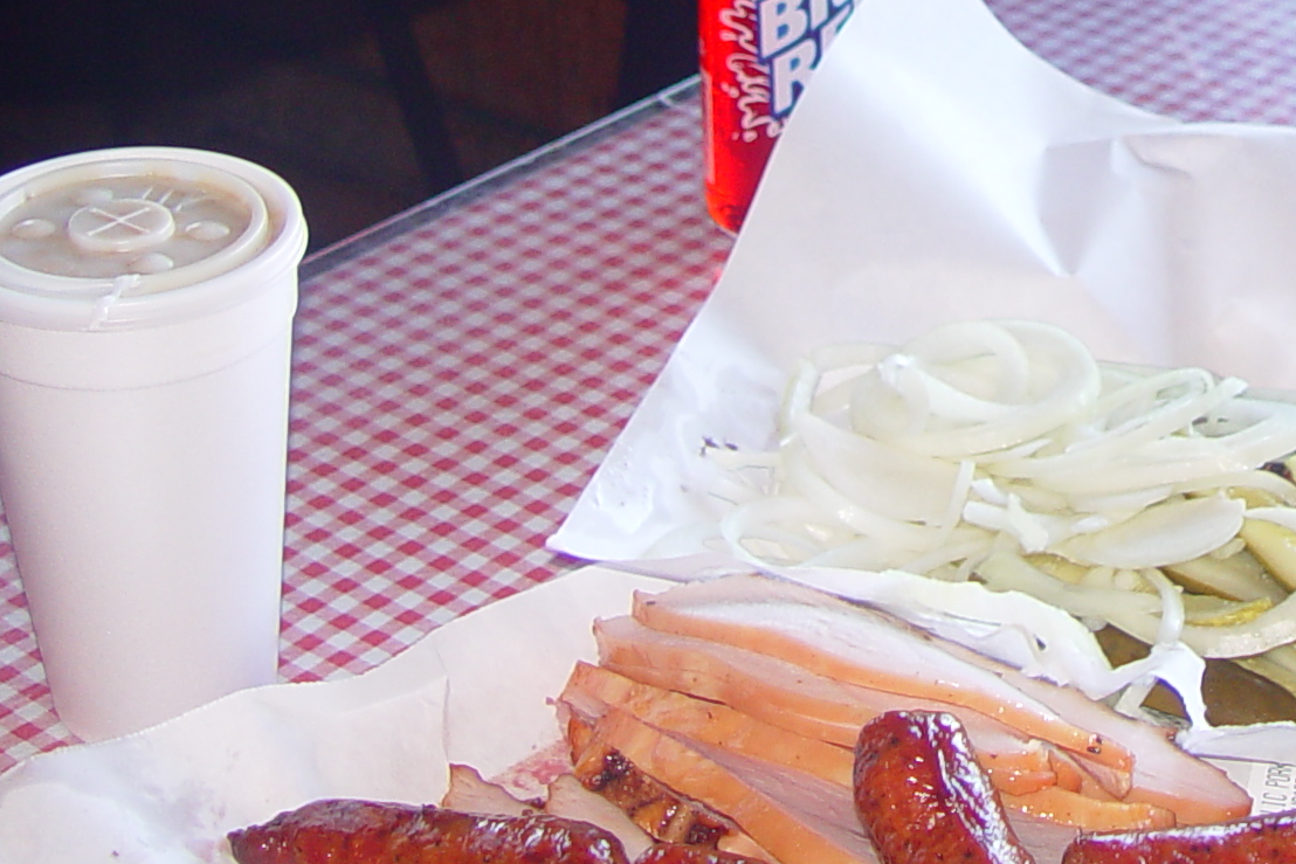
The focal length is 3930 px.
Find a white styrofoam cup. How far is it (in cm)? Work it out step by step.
Pixel: (136, 413)
Opposite edges: (111, 149), (159, 718)
Apparent span = sqrt((159 - 111)**2 + (718 - 149)**2) = 571 px
True span ~ 15.8 cm
Distance = focal length * true span / apparent span = 3930 * 15.8 / 571 = 108.7 cm
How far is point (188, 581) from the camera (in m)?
1.103
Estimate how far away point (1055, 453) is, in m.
1.203
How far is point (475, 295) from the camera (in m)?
1.344
